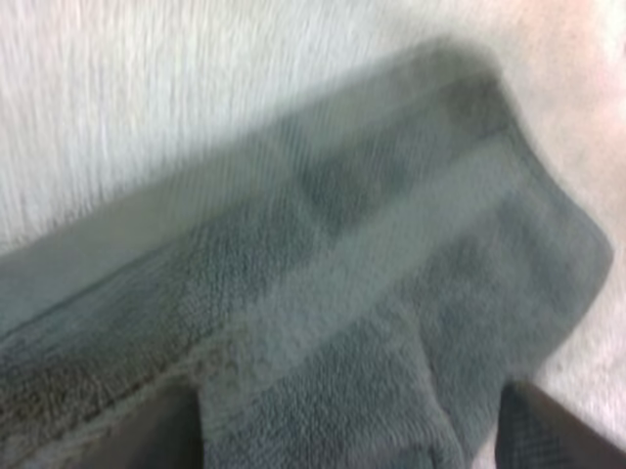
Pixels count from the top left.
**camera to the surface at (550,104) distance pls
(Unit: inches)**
12.6 in

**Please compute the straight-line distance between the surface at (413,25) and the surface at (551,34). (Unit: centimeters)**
11.3 cm

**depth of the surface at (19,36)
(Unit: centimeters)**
16.6 cm

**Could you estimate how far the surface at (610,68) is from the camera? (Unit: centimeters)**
36.9 cm

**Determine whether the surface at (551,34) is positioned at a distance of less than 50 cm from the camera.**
yep

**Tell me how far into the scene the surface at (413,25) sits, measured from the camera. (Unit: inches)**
10.5 in

